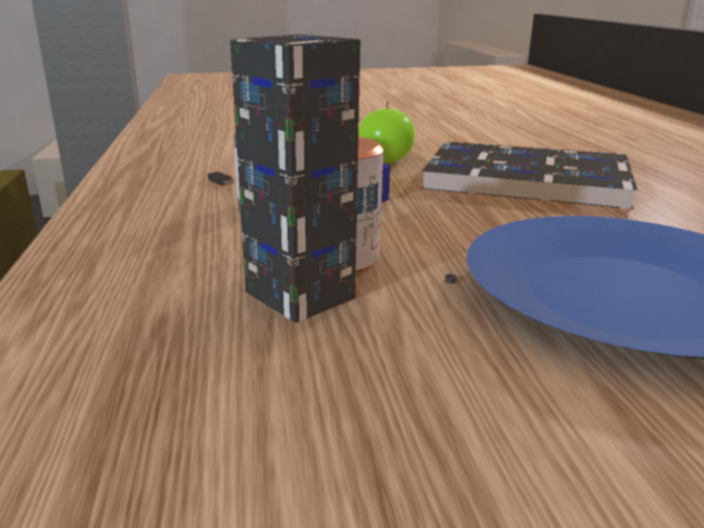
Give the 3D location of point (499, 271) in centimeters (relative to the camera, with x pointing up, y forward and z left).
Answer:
(-0.7, 53.9, -12.4)

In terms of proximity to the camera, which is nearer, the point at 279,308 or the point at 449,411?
the point at 449,411

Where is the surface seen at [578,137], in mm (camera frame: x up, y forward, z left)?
(207, 1051, -371)

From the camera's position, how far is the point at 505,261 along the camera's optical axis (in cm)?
56.2

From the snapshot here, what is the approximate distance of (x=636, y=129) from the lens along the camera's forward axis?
3.643 ft

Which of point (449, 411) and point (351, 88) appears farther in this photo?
point (351, 88)

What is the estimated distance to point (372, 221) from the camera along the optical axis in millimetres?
550

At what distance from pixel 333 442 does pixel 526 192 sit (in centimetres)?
49.4

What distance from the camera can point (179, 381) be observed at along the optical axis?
0.41 metres

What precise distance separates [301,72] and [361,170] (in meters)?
0.13

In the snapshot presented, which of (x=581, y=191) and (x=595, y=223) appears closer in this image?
(x=595, y=223)

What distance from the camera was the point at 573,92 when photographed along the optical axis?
4.794 feet

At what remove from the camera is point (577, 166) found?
0.81 metres

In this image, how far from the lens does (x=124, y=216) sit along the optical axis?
2.262ft

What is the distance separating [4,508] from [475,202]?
1.902 feet

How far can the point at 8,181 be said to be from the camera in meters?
2.12

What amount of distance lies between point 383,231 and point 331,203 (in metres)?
0.20
